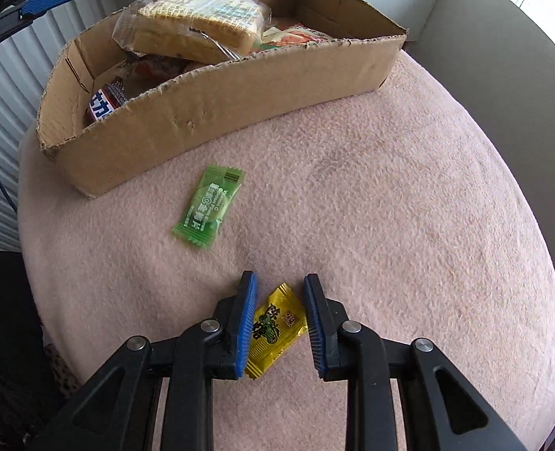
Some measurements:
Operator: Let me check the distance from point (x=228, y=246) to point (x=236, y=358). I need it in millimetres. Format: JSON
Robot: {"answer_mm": 68}
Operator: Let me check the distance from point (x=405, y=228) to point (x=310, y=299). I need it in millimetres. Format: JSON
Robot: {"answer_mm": 85}
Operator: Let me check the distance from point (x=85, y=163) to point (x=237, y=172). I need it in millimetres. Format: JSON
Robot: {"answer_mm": 85}
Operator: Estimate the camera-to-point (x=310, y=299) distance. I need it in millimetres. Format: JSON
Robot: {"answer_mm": 97}
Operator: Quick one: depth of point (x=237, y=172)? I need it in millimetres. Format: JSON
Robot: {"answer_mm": 136}
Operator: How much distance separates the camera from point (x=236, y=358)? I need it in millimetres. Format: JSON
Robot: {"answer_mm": 67}
